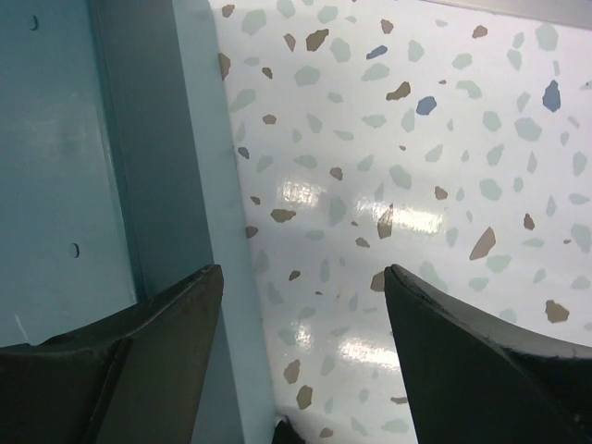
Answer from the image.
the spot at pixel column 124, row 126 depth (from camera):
13.1 cm.
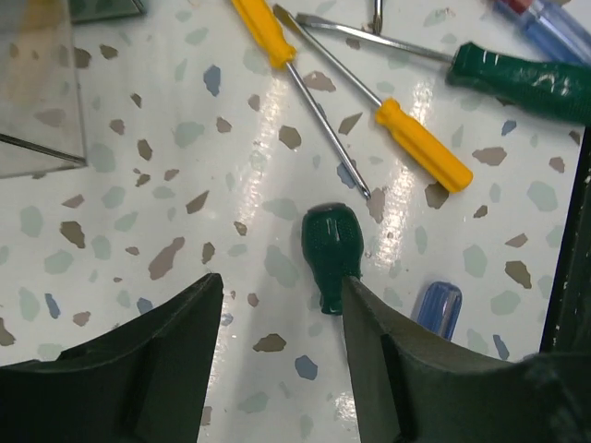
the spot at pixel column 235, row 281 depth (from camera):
21.8 cm.
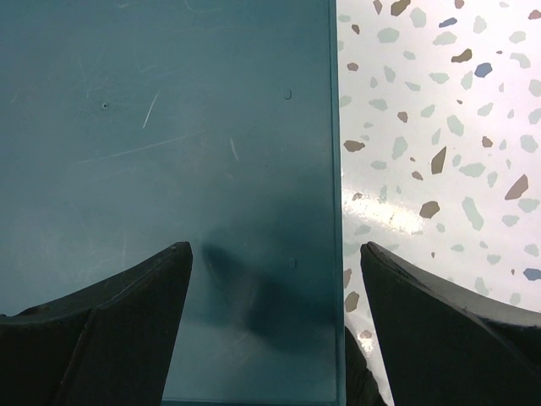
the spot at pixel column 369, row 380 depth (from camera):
27.4 cm.
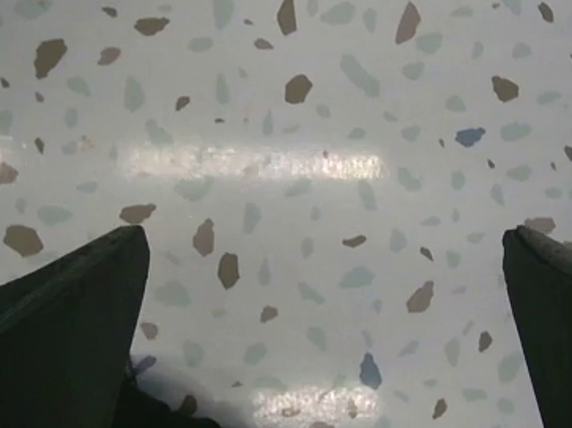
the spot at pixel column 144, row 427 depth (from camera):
34.5 cm.
